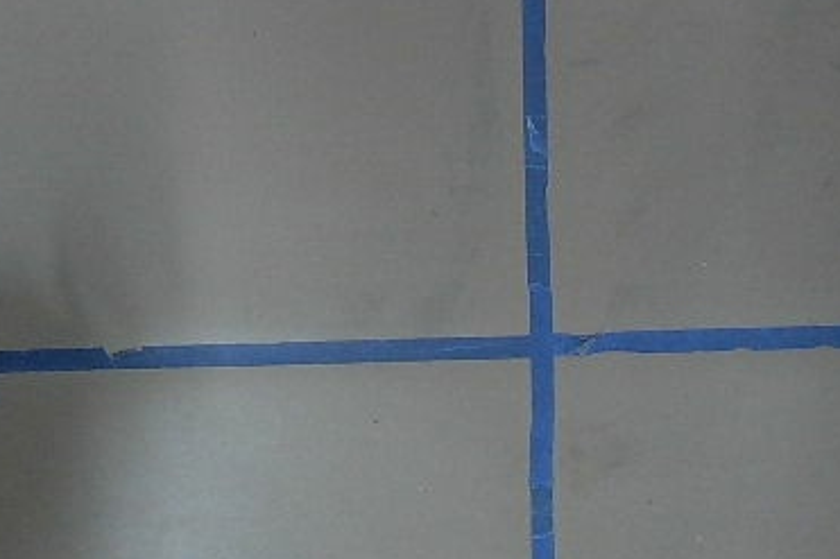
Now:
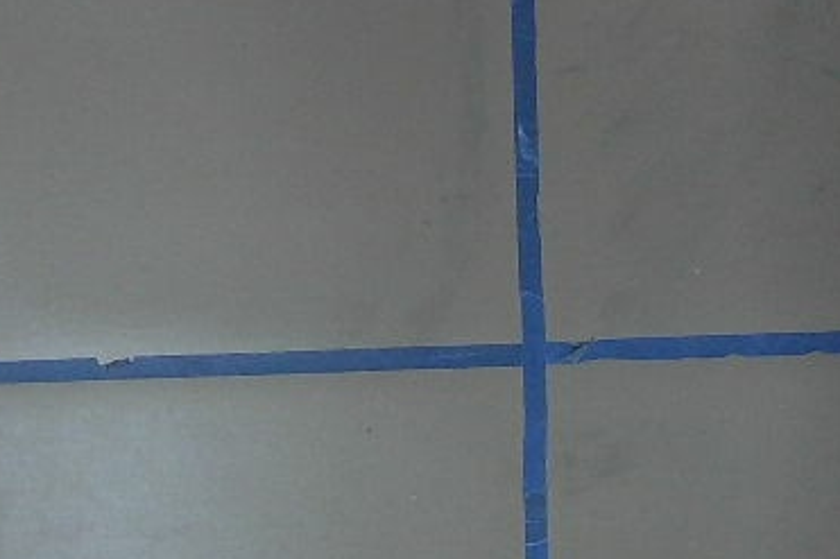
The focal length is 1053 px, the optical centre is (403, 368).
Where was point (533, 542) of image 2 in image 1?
[538, 534]
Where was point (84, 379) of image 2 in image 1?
[92, 368]
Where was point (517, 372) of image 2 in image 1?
[525, 364]
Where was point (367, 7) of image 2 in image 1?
out of view
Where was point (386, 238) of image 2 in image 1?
[394, 229]
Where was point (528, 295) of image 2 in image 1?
[536, 287]
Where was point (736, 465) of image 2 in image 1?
[742, 458]
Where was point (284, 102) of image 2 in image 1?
[293, 93]
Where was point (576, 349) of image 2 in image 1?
[584, 342]
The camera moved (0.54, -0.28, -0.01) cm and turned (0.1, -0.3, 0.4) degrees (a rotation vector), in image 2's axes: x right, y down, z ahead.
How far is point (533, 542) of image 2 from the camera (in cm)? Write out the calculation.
Same point in image 1: (538, 534)
Lens distortion: small
With the camera's turn undone = (538, 534) rotated by (-0.1, 0.3, -0.4) degrees = (545, 535)
Disparity in x = 545 - 533 = 12 px
Pixels from centre = 545 - 403 = 142 px
Depth = (focal length * move right - pixels from centre * move ahead) / disparity = (1053 * 0.54 - 142 * (-0.01)) / 12 = (568.62 - (-1.42)) / 12 = 570.04 / 12 = 47.5 cm
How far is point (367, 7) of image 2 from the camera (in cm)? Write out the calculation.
Same point in image 1: out of view, so can't triangulate
Estimated depth ~ 44.4 cm
